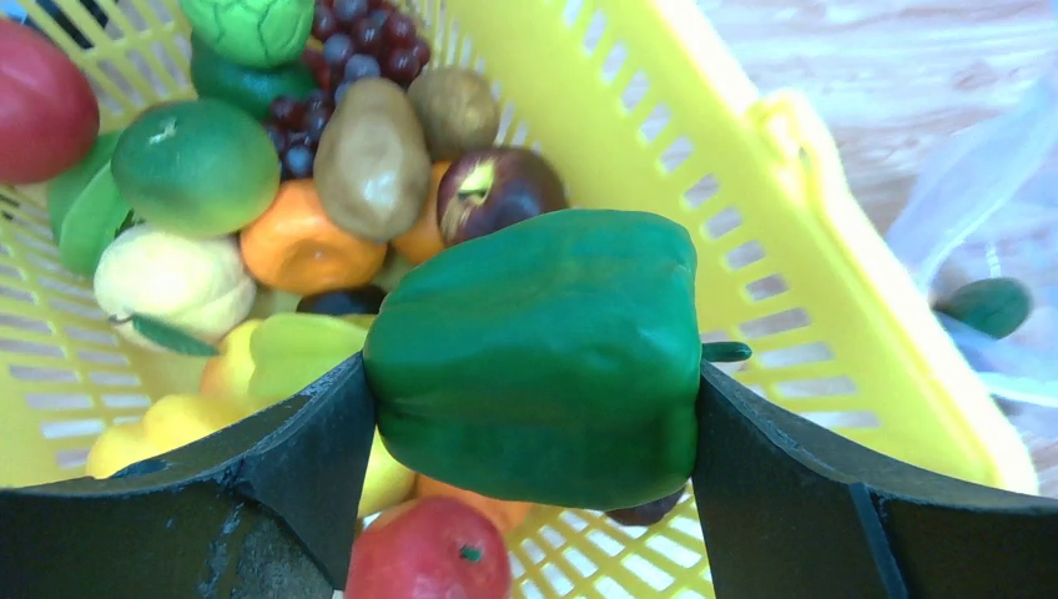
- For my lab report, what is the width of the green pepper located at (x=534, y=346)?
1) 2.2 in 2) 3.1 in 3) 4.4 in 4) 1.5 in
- 2
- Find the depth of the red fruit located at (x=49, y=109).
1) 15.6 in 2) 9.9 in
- 2
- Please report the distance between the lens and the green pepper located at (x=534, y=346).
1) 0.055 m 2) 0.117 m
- 2
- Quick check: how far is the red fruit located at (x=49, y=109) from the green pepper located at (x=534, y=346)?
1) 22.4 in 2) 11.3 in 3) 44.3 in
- 2
